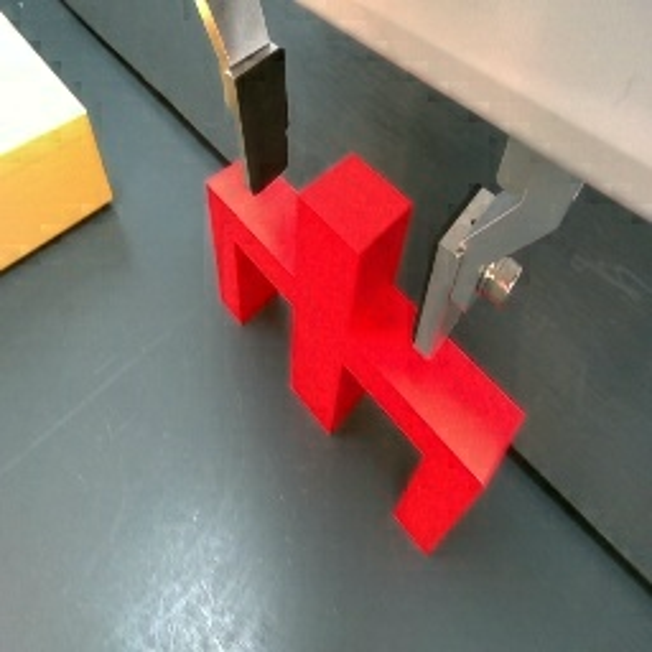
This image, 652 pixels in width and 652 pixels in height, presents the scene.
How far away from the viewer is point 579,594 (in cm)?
18.1

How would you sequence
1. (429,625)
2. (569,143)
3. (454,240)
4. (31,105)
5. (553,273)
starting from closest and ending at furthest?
1. (569,143)
2. (454,240)
3. (429,625)
4. (553,273)
5. (31,105)

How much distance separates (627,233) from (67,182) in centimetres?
30.6

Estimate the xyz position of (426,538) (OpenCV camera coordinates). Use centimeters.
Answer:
(4.8, 7.2, 17.7)

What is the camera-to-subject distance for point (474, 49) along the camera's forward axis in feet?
0.226

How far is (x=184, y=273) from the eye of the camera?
0.825ft

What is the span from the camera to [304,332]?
18.2 cm

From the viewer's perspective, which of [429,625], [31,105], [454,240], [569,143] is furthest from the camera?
[31,105]

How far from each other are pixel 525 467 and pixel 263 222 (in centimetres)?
16.5

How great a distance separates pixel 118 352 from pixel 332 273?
0.142 meters

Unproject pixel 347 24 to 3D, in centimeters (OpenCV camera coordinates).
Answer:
(0.6, -4.8, 8.4)

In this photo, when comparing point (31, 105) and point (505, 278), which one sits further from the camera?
point (31, 105)

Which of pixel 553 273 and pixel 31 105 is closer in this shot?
pixel 553 273

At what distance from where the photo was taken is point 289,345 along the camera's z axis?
0.233 metres

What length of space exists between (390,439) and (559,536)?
88 millimetres

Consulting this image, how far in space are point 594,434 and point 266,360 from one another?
0.551 ft

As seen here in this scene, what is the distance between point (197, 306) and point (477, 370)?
0.162 meters

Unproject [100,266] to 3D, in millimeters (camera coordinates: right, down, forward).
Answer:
(-138, -28, 249)

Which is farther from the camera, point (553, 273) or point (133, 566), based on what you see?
point (553, 273)

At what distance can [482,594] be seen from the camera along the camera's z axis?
0.178m

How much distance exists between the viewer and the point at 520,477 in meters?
0.206

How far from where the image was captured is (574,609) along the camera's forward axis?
0.178m

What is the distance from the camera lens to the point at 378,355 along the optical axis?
0.152 metres
